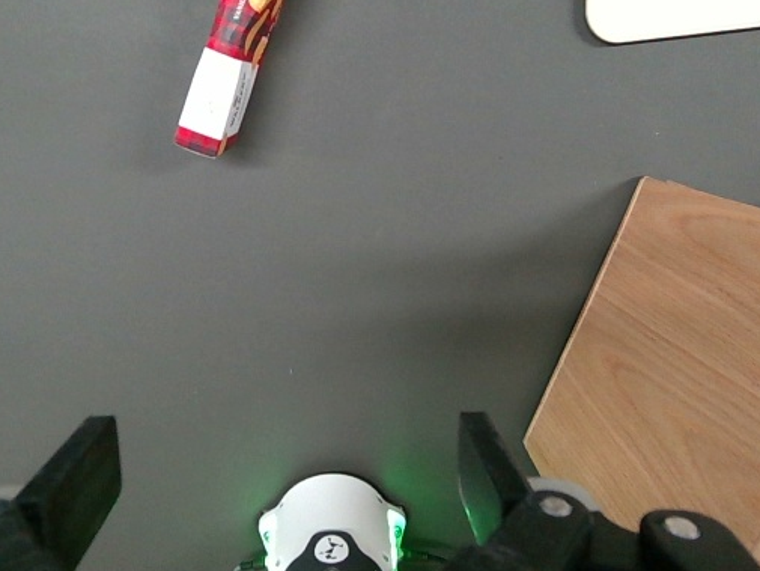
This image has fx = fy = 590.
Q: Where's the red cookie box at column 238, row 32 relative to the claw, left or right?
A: left
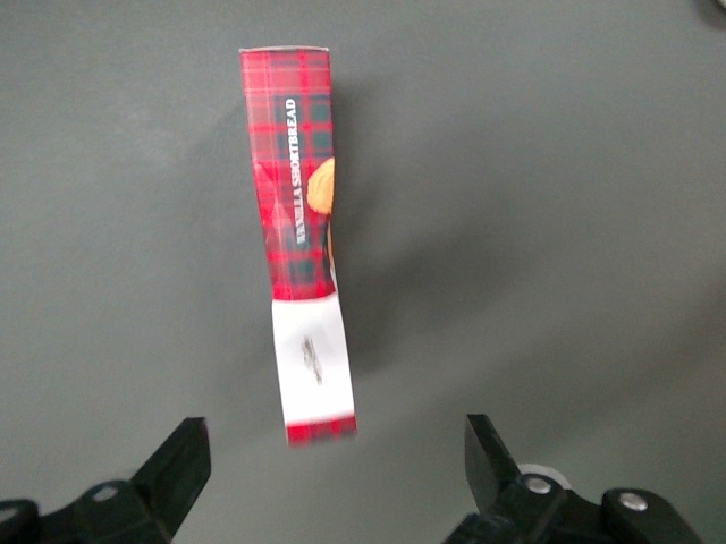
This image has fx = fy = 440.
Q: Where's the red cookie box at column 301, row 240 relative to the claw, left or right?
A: left
